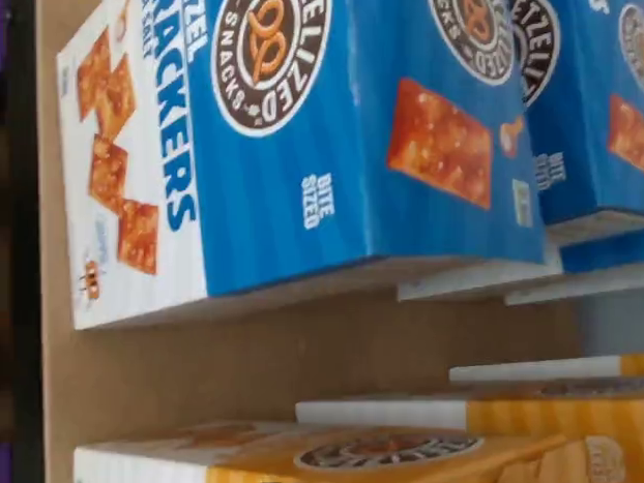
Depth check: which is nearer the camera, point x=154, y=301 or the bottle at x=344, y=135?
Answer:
no bottle visible
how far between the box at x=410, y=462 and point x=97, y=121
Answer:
around 20.2 centimetres
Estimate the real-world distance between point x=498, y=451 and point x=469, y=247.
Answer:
around 5.0 centimetres
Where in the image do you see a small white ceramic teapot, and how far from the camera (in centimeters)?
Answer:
no small white ceramic teapot in view
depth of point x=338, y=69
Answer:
around 15.6 centimetres
